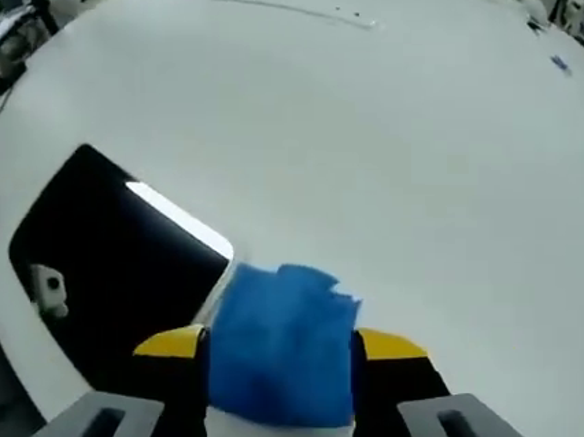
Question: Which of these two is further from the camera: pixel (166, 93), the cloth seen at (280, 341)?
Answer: pixel (166, 93)

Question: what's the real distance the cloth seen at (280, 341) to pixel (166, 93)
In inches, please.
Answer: approx. 11.0 in

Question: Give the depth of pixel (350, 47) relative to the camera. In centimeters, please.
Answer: approx. 30.6 cm

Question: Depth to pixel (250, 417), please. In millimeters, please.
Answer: approx. 141 mm

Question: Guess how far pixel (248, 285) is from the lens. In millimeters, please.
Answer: approx. 178 mm

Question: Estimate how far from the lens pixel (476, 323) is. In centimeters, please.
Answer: approx. 17.3 cm

